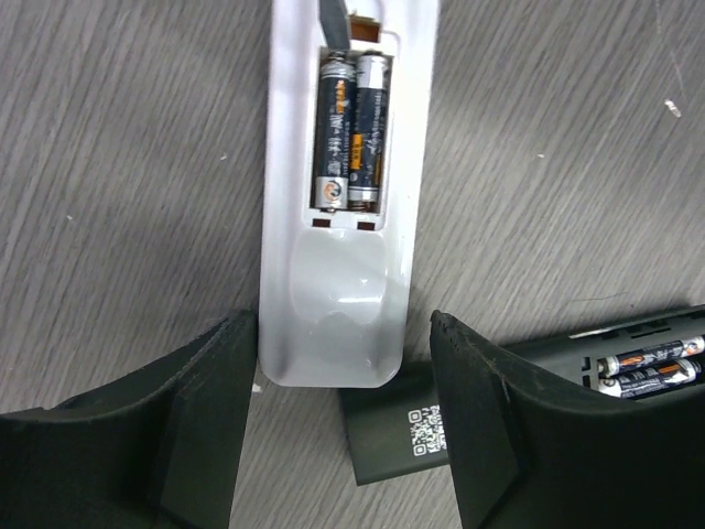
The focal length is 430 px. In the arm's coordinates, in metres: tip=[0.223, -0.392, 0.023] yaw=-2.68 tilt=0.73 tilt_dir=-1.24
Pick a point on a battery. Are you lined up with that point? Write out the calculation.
Battery: at (336, 85)
Spot straight below the gripper: (343, 319)
Offset right in the picture ≈ -0.003 m
Offset up in the picture ≈ 0.072 m
Picture right, in the arm's axes = (cos(yaw), sin(yaw)) = (cos(-2.68), sin(-2.68)) = (-0.895, -0.445)
Picture up, in the arm's axes = (-sin(yaw), cos(yaw)) = (0.445, -0.895)
Move = offset right × picture right + offset up × picture up = -0.003 × (-0.895, -0.445) + 0.072 × (0.445, -0.895) = (0.035, -0.063) m
Goal = tip + move = (0.223, -0.392) + (0.035, -0.063) = (0.258, -0.455) m
Distance to move = √(0.035² + (-0.063)²) = 0.072 m
Lined up (within 0.02 m)? 0.072 ≥ 0.02, so no
